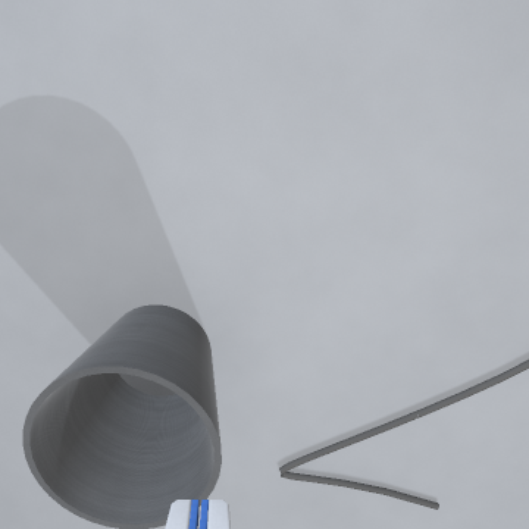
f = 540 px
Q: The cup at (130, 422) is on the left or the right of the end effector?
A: Left
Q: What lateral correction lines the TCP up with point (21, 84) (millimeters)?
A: 88 millimeters to the left
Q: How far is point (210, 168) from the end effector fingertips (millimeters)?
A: 151 millimeters
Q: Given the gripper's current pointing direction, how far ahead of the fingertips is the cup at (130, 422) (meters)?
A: 0.110 meters
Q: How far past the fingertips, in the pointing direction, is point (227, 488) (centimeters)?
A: 13.4 centimeters
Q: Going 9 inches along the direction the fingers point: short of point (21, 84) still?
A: No
